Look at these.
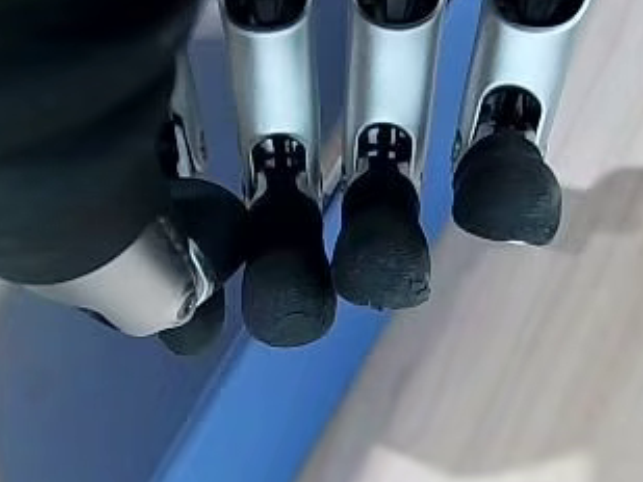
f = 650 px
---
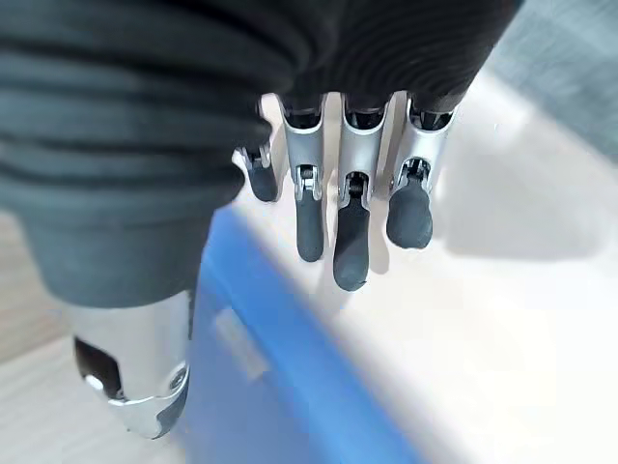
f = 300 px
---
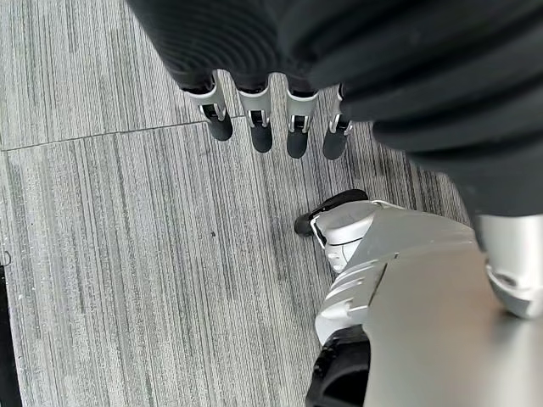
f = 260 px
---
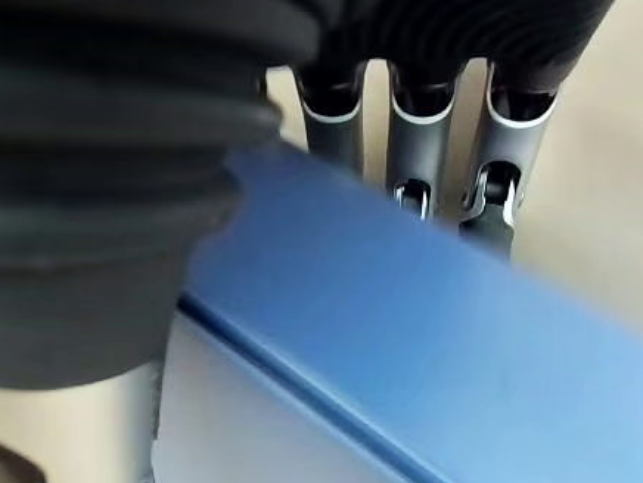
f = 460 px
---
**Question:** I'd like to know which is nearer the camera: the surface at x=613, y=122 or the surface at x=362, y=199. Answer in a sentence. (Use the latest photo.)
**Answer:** The surface at x=613, y=122 and the surface at x=362, y=199 differ in depth, and the closer of them is the surface at x=362, y=199.

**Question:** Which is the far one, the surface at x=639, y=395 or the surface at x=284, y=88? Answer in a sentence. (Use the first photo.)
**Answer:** Checking the surface at x=639, y=395 against the surface at x=284, y=88, the farther from the camera turns out to be the surface at x=639, y=395.

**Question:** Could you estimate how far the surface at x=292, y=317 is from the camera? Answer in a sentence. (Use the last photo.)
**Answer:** The range from the camera to the surface at x=292, y=317 is 85 mm.

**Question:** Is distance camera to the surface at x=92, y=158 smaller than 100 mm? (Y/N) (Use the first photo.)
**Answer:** Y

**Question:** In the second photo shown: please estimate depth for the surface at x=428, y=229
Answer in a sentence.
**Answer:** Looking through the camera, the surface at x=428, y=229 is about 112 mm away.

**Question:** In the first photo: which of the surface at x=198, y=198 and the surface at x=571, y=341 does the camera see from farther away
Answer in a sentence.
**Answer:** Between the surface at x=198, y=198 and the surface at x=571, y=341, the object deeper in the scene is the surface at x=571, y=341.

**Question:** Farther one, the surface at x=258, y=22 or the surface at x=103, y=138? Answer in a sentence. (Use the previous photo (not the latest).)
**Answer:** Between the surface at x=258, y=22 and the surface at x=103, y=138, the object deeper in the scene is the surface at x=103, y=138.

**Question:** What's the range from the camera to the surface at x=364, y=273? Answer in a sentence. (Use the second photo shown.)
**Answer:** The surface at x=364, y=273 is at a depth of 128 mm.

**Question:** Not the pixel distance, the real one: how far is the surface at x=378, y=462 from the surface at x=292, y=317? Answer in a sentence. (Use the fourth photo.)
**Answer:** Between the surface at x=378, y=462 and the surface at x=292, y=317, the distance is 29 mm.

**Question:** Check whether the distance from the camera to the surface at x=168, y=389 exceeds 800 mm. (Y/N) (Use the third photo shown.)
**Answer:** N

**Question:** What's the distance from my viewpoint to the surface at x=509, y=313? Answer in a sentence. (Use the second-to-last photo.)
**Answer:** Judging by eye, the surface at x=509, y=313 is 97 mm from the camera.

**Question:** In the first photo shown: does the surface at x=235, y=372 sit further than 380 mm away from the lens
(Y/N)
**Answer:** N

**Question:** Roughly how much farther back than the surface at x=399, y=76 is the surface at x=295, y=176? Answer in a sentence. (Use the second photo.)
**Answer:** The surface at x=295, y=176 is more remote from the camera than the surface at x=399, y=76 by 57 mm.

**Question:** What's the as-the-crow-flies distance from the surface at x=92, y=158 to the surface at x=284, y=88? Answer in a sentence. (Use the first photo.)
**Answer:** The actual distance between the surface at x=92, y=158 and the surface at x=284, y=88 is close to 68 mm.

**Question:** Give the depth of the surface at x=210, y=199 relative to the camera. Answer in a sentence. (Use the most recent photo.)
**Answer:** Judging by eye, the surface at x=210, y=199 is 62 mm from the camera.

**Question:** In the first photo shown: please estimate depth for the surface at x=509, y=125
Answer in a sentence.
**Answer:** The camera is separated from the surface at x=509, y=125 by 127 mm.

